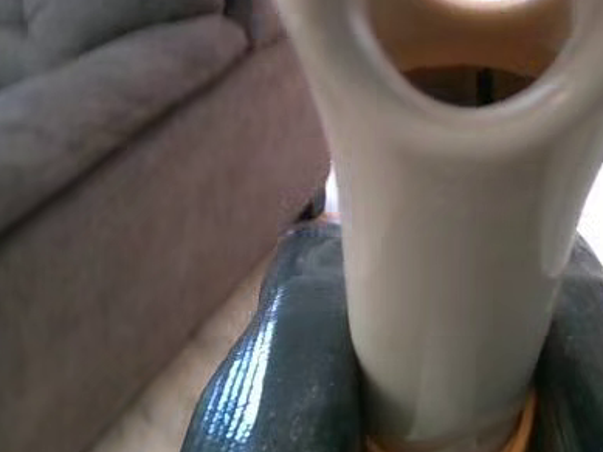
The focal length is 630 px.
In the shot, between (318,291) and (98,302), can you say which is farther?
(98,302)

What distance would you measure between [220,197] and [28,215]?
27.9 centimetres

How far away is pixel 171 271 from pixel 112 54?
12.44 inches

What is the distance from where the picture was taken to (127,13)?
0.960 metres

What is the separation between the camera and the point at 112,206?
868 millimetres

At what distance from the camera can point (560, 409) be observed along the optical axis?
0.200 feet

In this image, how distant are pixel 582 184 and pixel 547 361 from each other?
0.064 ft

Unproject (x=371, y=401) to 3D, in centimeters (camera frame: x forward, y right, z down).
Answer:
(6.6, 0.7, 1.8)

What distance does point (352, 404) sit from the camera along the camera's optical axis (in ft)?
0.205

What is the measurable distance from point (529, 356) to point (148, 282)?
89.8 centimetres

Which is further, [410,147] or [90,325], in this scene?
[90,325]

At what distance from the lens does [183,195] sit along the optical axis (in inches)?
37.03

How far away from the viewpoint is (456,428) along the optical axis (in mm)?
65

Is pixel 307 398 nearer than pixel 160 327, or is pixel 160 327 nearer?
pixel 307 398

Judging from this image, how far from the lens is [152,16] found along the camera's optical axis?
0.957 m

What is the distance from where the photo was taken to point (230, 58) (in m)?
0.977

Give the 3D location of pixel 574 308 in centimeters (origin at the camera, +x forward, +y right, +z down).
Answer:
(6.9, 3.1, 1.0)

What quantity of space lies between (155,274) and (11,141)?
0.253 metres

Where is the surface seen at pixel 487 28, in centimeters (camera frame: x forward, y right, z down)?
(6.4, 2.0, -2.1)

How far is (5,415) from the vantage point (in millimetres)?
836
